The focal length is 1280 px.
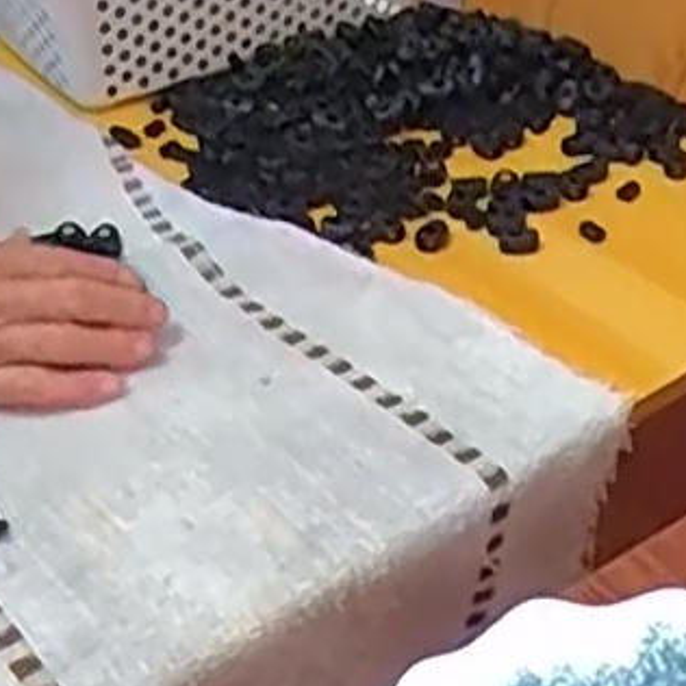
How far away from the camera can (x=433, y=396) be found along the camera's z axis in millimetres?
589

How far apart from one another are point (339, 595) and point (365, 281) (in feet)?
0.63

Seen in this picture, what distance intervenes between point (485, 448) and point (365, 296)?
120 mm

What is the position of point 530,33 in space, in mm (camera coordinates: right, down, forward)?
(124, -205, 849)

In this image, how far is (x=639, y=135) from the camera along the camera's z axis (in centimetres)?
76.9

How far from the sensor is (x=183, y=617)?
493 mm

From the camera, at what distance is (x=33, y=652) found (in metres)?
0.48

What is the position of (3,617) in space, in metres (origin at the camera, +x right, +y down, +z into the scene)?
(-0.130, 0.106, 0.494)

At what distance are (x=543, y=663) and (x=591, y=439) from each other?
0.19 meters

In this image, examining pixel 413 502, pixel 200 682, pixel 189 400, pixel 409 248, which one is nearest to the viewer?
pixel 200 682

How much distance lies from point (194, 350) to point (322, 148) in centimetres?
19.1

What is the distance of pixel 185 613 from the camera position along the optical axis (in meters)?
0.50

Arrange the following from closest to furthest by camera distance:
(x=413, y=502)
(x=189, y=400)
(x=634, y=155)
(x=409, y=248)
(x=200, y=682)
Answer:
(x=200, y=682) < (x=413, y=502) < (x=189, y=400) < (x=409, y=248) < (x=634, y=155)

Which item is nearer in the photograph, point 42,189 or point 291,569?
point 291,569

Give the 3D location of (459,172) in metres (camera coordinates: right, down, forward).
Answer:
(0.068, -0.099, 0.747)

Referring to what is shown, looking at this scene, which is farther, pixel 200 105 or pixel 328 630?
pixel 200 105

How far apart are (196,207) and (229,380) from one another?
0.477 feet

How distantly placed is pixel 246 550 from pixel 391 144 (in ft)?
1.08

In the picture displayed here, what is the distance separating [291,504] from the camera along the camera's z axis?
0.54 metres

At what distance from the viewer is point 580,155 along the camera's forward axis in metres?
0.76

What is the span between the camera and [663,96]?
807 mm

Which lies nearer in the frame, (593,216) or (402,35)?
(593,216)

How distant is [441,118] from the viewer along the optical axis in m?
0.79
